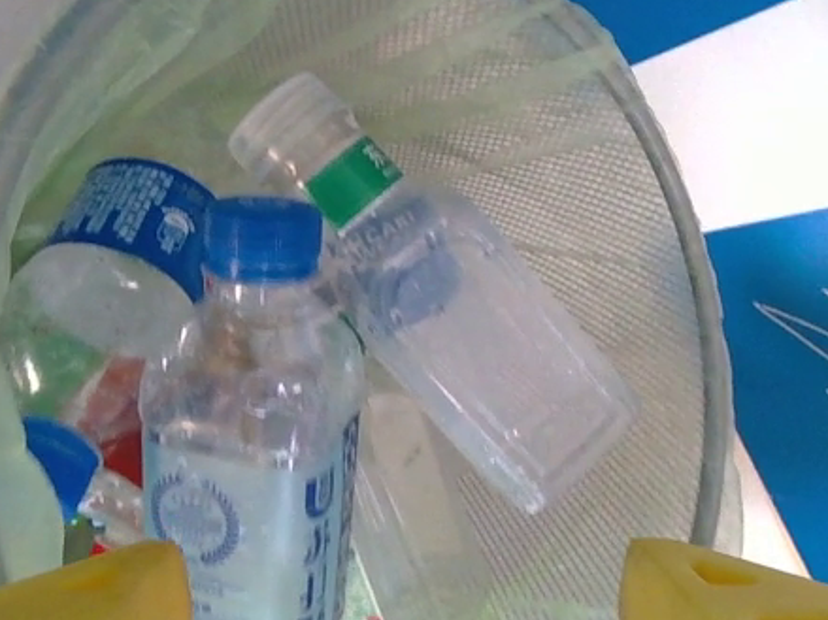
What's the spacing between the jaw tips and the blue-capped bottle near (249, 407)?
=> about 0.110 meters
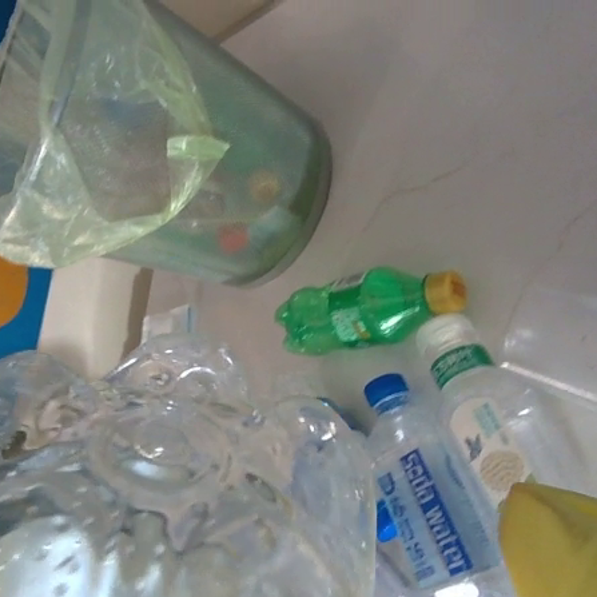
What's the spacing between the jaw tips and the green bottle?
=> about 0.317 meters
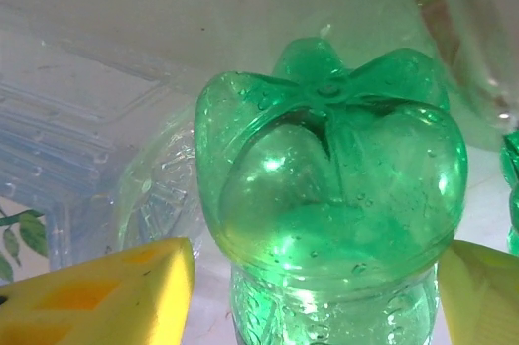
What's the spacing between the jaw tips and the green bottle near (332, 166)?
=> about 0.030 meters
